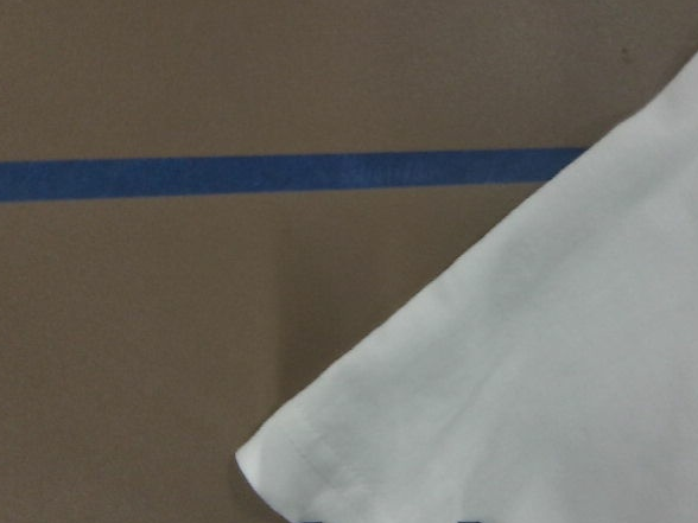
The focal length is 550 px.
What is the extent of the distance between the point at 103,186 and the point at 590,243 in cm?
13.3

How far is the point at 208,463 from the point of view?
145 mm

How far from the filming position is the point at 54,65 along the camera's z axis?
0.444ft

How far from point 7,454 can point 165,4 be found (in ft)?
0.391

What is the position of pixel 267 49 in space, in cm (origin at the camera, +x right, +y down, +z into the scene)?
(-2.1, -5.6, 14.5)

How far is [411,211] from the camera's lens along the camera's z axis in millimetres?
153

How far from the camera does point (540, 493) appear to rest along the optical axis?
15.7cm

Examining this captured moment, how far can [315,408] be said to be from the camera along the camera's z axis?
14.5cm

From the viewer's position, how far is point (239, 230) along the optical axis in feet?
0.474

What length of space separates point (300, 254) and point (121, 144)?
0.053 m

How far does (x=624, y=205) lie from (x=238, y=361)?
119 mm

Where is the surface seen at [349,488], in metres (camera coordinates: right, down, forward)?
(0.000, 0.061, 0.148)

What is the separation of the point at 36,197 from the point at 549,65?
0.469ft

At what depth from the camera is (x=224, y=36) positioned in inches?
5.61

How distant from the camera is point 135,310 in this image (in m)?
0.140

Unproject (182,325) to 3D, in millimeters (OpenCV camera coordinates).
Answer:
(-43, 17, 143)

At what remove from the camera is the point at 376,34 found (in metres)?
0.150
